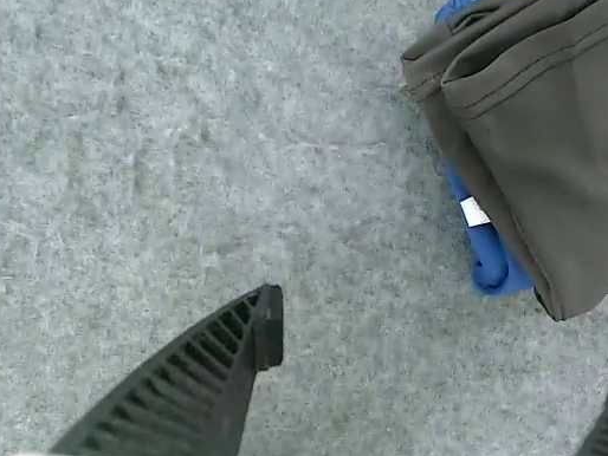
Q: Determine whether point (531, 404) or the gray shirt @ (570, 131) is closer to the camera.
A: the gray shirt @ (570, 131)
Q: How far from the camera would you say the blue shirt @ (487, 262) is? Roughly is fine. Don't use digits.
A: two hundred sixty-four millimetres
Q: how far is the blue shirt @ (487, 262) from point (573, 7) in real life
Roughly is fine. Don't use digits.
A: one hundred twenty-one millimetres
